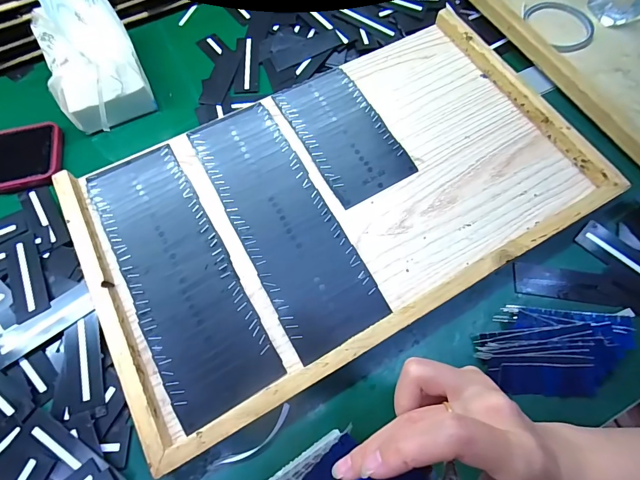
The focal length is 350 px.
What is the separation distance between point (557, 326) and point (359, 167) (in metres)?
0.235

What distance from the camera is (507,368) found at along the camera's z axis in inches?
11.78

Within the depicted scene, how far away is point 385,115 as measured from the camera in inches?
16.03

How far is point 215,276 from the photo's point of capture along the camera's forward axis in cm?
32.8

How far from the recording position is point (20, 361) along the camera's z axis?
0.306 m

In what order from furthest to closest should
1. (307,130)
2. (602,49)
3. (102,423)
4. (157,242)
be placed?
(602,49), (307,130), (157,242), (102,423)

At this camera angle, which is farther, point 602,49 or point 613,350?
point 602,49

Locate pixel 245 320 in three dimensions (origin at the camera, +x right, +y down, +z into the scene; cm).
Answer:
(-6.6, 7.1, 31.1)

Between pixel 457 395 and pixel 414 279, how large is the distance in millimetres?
154

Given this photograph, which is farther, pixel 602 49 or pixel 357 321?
pixel 602 49

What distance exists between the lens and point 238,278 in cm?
33.1

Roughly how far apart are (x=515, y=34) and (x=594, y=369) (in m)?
0.389

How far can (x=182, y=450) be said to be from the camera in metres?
0.264

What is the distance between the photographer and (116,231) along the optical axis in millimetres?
347

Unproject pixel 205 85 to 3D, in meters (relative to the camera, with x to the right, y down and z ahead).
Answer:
(-0.143, -0.194, 0.445)

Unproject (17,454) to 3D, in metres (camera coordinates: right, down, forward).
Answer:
(-0.233, 0.166, 0.272)

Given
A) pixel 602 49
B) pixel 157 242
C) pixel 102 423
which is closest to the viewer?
pixel 102 423

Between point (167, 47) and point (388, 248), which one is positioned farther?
point (167, 47)

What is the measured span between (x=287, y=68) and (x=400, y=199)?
0.750 ft

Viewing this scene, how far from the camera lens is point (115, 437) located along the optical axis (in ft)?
0.940

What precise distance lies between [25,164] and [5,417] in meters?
0.284

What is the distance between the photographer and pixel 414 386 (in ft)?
0.614

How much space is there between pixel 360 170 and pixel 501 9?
298 millimetres
